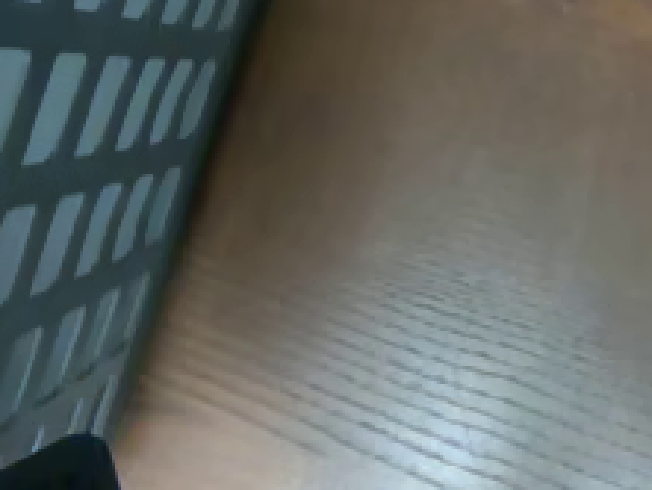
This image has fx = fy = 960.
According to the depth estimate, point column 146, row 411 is 40 centimetres from the camera.
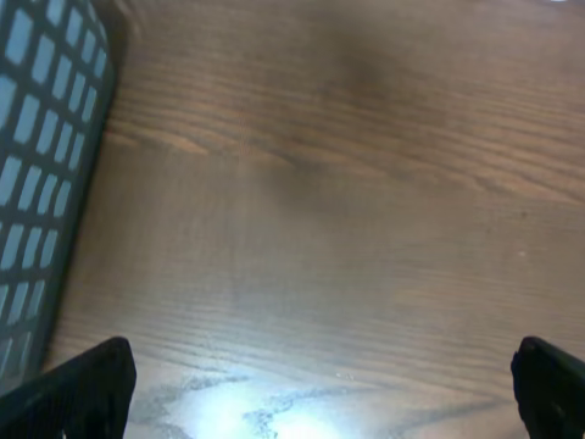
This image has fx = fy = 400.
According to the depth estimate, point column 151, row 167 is 35 centimetres from the camera.
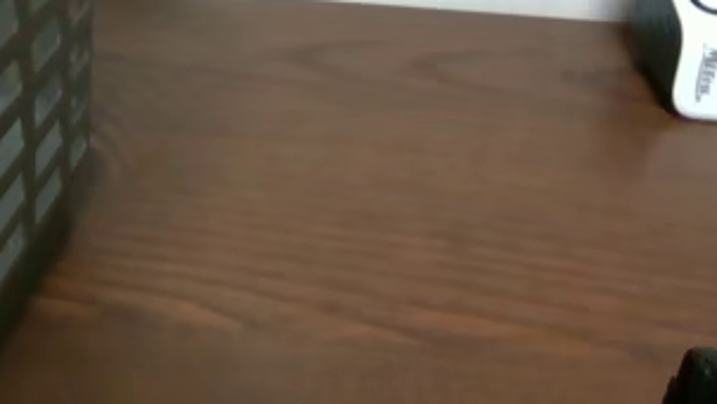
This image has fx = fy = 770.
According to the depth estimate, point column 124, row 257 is 36 centimetres from the camera.
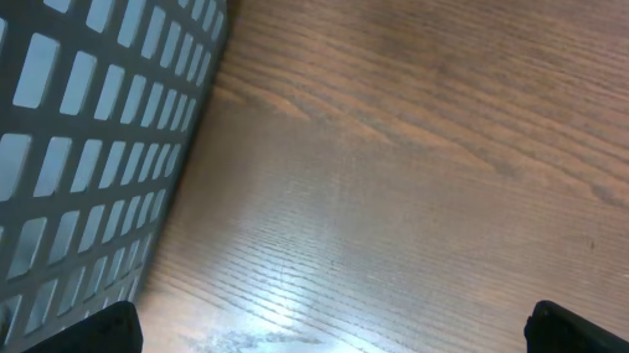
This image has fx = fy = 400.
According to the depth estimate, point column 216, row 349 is 36 centimetres from the camera.
